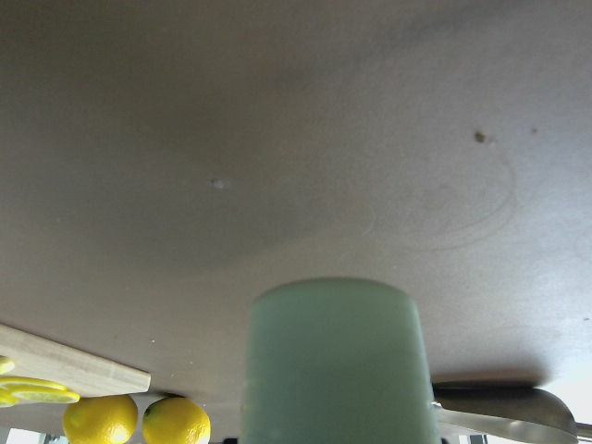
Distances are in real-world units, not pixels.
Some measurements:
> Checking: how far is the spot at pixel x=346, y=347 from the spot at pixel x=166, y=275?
15.9 cm
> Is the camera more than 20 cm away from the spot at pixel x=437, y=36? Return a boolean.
false
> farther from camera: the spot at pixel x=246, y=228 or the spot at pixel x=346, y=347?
the spot at pixel x=246, y=228
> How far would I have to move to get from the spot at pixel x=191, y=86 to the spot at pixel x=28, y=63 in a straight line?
4.5 cm
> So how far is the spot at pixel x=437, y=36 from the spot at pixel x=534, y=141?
5.6 cm
